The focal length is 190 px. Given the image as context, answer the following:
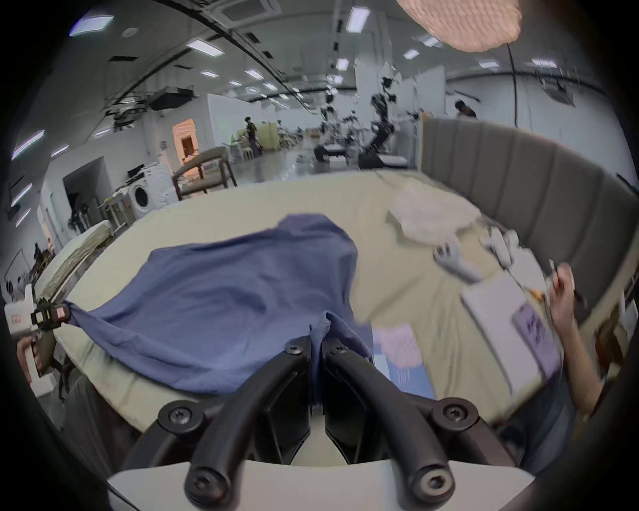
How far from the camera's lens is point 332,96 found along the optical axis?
3.105m

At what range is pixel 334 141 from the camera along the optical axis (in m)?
3.803

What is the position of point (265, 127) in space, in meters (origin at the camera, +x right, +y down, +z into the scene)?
(-2.139, -5.036, 6.104)

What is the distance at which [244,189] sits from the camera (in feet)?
3.161

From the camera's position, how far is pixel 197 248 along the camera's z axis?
47.8 centimetres

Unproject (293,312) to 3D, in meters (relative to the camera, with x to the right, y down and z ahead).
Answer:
(-0.039, 0.083, 0.267)

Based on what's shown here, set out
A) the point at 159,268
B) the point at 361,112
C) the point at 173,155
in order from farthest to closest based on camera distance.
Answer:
the point at 173,155
the point at 361,112
the point at 159,268

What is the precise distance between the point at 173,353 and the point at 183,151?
8.817m

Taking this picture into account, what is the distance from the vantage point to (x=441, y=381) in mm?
184

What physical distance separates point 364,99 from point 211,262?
631.9 cm

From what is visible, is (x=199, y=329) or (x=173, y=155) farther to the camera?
(x=173, y=155)

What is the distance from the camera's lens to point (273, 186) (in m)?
0.916

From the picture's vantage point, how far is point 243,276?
0.349 meters

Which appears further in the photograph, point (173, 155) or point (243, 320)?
point (173, 155)

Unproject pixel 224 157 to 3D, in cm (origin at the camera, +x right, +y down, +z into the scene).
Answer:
(-93.9, -96.7, 155.3)

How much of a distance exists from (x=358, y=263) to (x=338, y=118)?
13.332ft

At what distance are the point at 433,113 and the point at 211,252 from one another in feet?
10.340

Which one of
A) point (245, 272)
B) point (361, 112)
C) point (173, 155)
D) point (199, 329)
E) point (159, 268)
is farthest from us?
point (173, 155)

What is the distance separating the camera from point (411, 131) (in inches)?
108.19

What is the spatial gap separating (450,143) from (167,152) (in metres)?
9.153

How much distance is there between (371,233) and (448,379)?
37.8 cm

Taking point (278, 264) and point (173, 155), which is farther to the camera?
point (173, 155)

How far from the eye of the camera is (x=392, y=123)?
1.969 meters
